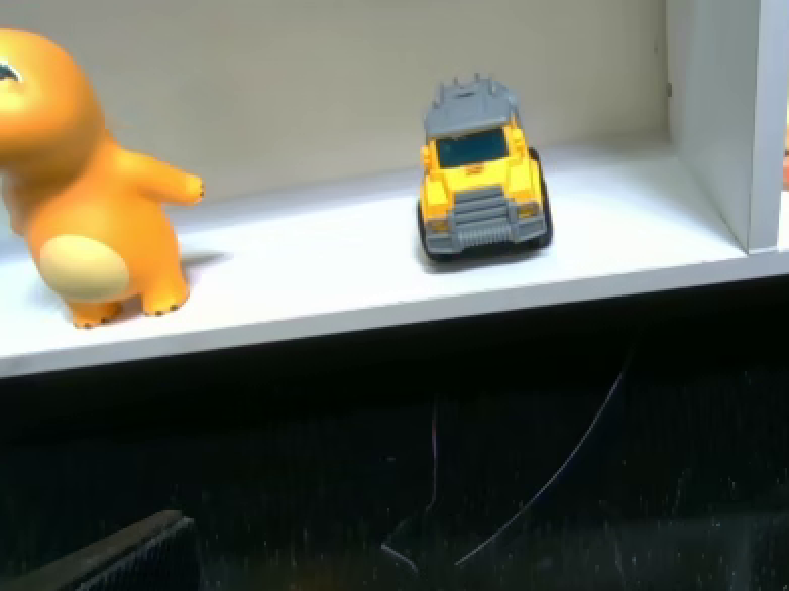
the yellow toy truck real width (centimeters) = 6
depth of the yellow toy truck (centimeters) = 31
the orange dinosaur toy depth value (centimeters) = 29
